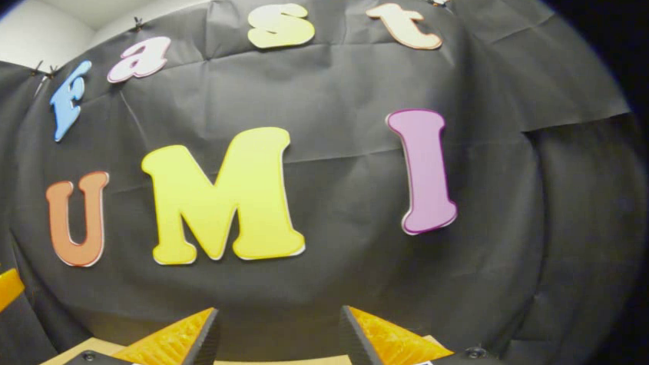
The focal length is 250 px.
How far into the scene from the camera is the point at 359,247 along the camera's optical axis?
484 mm

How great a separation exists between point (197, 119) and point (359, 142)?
374 mm

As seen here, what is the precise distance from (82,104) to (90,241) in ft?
1.630

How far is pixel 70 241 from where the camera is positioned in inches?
15.21

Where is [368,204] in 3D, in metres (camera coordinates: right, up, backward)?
(0.091, -0.050, -0.502)

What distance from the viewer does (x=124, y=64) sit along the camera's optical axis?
0.509 meters

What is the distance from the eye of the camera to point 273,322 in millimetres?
443

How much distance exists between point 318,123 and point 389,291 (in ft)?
1.473

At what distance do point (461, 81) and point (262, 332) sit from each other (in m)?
0.902

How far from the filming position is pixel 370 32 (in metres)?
0.645

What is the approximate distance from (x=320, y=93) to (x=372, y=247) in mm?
411

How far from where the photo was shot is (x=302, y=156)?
51.2 cm

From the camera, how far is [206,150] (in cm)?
49.4

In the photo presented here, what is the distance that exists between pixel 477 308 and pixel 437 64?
77.4cm

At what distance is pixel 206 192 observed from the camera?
47.0cm

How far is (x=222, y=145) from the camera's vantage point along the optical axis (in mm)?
499

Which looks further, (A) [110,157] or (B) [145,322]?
(A) [110,157]

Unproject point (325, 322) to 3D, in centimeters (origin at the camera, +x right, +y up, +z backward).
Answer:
(1.5, -34.2, -46.1)

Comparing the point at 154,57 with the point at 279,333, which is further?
the point at 154,57

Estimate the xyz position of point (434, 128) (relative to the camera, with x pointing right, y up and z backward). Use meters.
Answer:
(0.266, 0.150, -0.543)
